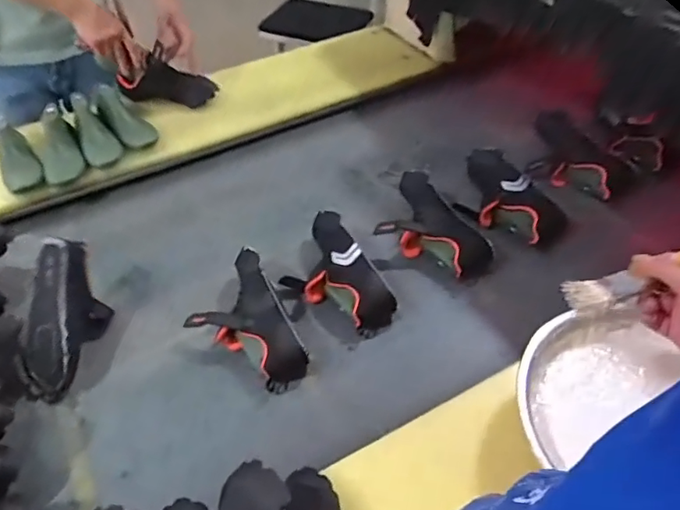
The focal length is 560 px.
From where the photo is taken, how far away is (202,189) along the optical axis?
1.174 meters

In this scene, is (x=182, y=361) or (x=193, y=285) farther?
(x=193, y=285)

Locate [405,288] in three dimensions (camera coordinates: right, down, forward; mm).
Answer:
(114, 58, 983)

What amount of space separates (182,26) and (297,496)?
1.242 metres

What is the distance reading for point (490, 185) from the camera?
114.9 cm

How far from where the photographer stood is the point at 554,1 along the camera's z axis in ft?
3.405

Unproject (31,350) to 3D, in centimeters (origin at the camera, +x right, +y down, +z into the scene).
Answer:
(-48.7, 15.1, 86.3)

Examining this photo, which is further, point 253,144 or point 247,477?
point 253,144

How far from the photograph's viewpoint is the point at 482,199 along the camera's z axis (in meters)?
1.166

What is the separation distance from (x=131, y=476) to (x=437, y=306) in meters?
0.548

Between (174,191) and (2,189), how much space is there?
34.0 cm

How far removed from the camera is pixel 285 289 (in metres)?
0.998

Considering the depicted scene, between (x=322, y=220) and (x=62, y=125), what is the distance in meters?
0.658

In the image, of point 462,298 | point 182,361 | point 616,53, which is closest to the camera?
point 182,361

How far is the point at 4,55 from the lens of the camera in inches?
51.52

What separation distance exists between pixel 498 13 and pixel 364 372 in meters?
0.746

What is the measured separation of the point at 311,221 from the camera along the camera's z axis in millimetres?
1156

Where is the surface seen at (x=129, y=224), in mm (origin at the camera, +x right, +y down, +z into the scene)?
(-438, -62, 1146)

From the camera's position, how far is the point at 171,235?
45.22 inches

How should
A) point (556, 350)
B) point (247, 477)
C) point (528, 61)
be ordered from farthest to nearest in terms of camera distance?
point (528, 61), point (556, 350), point (247, 477)

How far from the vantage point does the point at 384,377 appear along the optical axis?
885 millimetres

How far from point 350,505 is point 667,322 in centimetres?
41.1

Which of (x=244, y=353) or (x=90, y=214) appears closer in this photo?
(x=244, y=353)
